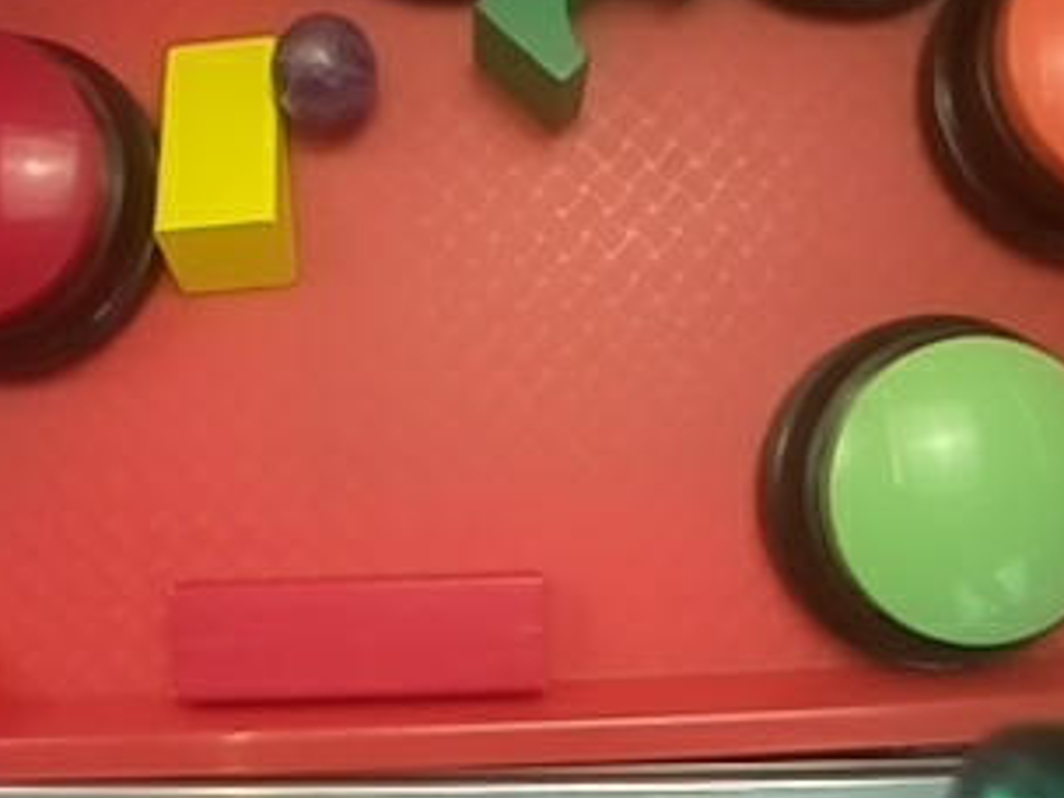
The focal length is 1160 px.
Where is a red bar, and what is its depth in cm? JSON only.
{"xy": [358, 638], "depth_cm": 28.0}
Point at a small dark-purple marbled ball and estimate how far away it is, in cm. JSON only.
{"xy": [323, 71], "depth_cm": 27.5}
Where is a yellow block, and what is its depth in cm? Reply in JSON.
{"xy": [225, 162], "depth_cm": 27.6}
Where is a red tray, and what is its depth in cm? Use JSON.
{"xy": [607, 309], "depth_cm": 29.5}
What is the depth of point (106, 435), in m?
0.290
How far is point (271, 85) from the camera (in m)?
0.281
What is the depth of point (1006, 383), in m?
0.265
